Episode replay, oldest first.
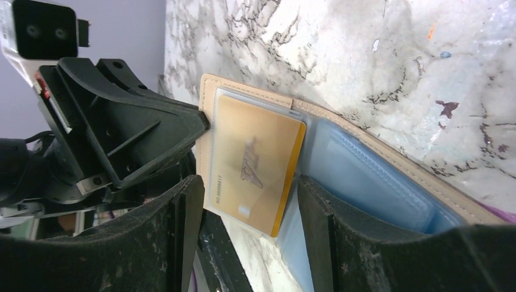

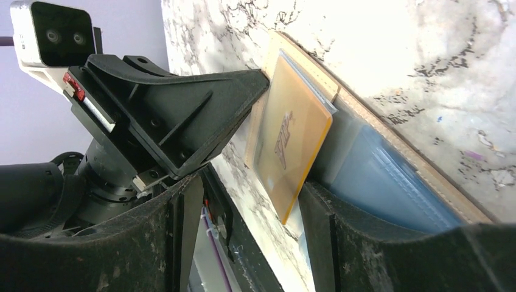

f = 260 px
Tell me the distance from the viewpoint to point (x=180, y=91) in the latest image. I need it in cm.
16.9
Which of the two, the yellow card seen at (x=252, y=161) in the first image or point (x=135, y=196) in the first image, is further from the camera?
point (x=135, y=196) in the first image
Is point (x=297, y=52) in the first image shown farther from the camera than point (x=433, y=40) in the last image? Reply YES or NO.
YES
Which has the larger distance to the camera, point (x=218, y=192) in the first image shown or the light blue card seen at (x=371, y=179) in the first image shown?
point (x=218, y=192) in the first image shown
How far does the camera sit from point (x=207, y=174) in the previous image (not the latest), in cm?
18.0
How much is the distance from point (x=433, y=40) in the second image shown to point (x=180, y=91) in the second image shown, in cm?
13.8
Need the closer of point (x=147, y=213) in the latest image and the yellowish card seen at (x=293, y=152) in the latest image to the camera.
point (x=147, y=213) in the latest image
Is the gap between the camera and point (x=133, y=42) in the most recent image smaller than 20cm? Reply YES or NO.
NO
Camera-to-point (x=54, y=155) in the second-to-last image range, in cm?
21.4
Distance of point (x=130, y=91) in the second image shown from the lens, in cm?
17.8
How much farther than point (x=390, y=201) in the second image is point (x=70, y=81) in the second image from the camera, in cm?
7.3
